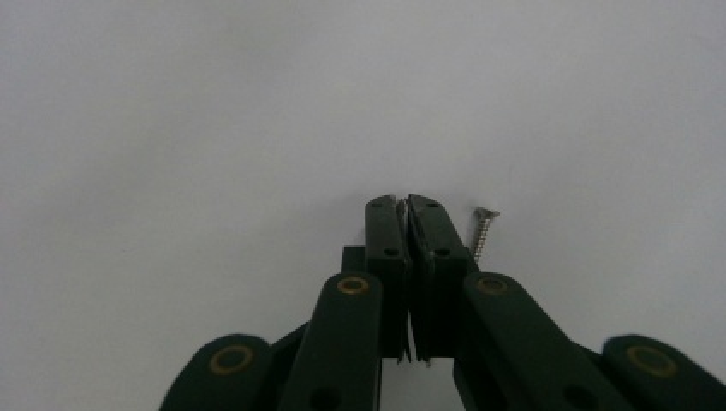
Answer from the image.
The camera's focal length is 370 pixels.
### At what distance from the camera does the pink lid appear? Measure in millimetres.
pink lid not visible

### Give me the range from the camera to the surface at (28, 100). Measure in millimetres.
about 111 millimeters

